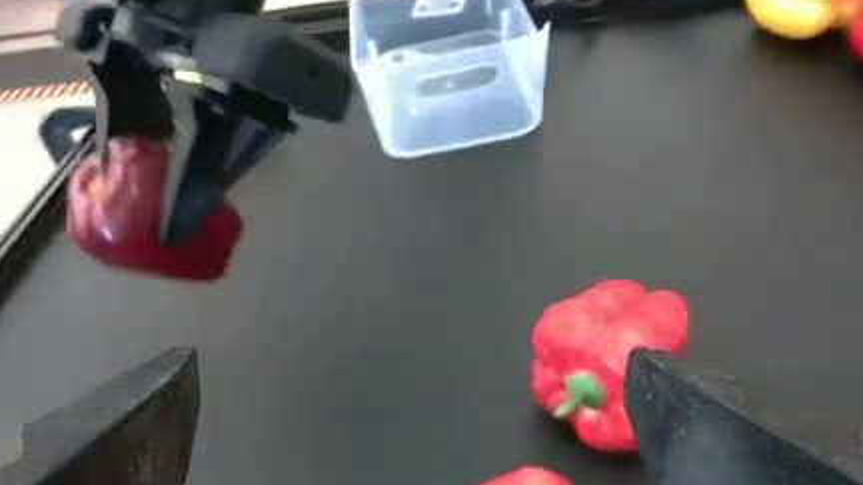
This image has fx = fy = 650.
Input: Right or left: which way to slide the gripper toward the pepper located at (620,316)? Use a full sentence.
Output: With the gripper as reference, the pepper located at (620,316) sits to the right.
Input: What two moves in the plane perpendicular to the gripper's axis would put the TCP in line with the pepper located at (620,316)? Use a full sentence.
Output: The gripper should go 0.105 metres to the right and 0.064 metres down.
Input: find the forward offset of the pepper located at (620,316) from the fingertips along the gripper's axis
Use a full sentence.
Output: Ignoring sideways offset, the pepper located at (620,316) is ahead of the fingertips along the approach axis by 0.162 metres.
